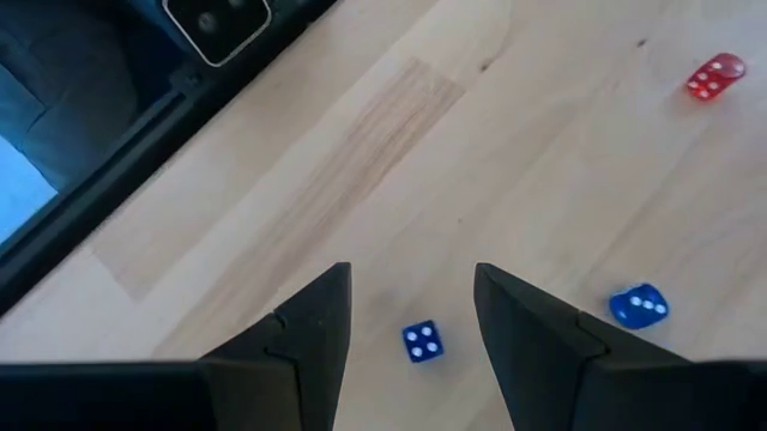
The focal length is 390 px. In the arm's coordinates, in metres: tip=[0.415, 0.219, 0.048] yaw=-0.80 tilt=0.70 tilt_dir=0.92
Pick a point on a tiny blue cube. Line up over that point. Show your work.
Tiny blue cube: at (420, 341)
Where the gripper would land: (424, 301)
Gap right in the image ~ -0.002 m
Gap up in the image ~ -0.016 m
Image right, in the arm's axes = (cos(yaw), sin(yaw)) = (cos(-0.80), sin(-0.80)) = (0.697, -0.717)
Image up, in the arm's axes = (-sin(yaw), cos(yaw)) = (0.717, 0.697)
Move = gap right * image right + gap up * image up = -0.002 * (0.697, -0.717) + (-0.016) * (0.717, 0.697) = (-0.013, -0.010) m
New position = tip + move = (0.415, 0.219) + (-0.013, -0.010) = (0.402, 0.209) m
Distance to move = sqrt((-0.013)**2 + (-0.010)**2) = 0.016 m
Lined up before the move (within 0.02 m)? 0.016 < 0.02, so yes
